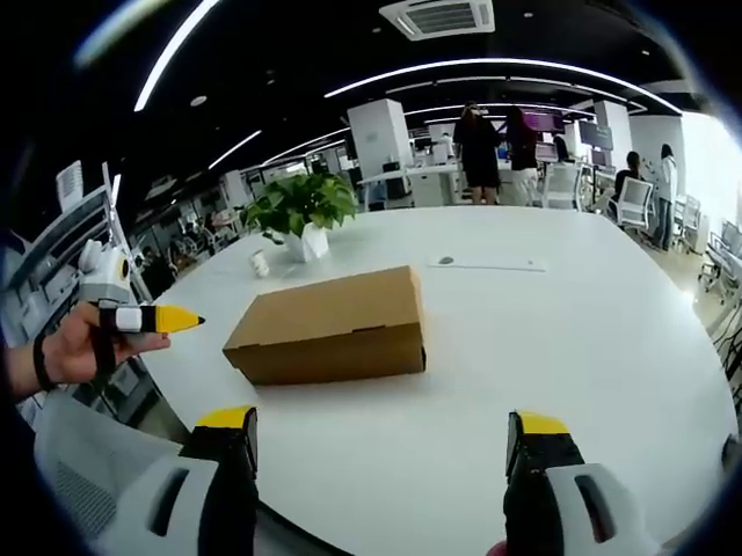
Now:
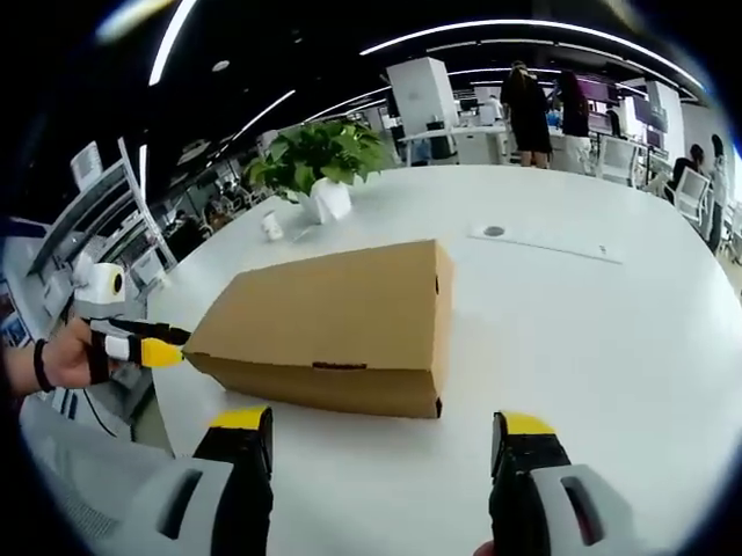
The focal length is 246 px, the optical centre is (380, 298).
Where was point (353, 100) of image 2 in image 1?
[312, 141]
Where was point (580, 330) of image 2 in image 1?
[511, 314]
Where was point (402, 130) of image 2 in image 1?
[360, 172]
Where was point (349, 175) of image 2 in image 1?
[329, 221]
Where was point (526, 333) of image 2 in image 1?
[474, 319]
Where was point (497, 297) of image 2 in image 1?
[452, 302]
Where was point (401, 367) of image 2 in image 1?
[405, 324]
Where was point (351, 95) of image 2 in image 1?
[312, 136]
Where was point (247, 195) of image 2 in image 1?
[211, 236]
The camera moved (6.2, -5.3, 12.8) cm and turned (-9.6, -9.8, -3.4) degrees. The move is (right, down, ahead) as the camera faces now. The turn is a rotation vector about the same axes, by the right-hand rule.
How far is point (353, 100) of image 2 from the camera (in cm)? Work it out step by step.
In image 1: (312, 141)
Lens distortion: too large to triangulate
Estimated depth: about 454.9 cm
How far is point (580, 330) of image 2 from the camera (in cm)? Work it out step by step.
In image 1: (511, 314)
Lens distortion: too large to triangulate
Estimated depth: about 20.5 cm
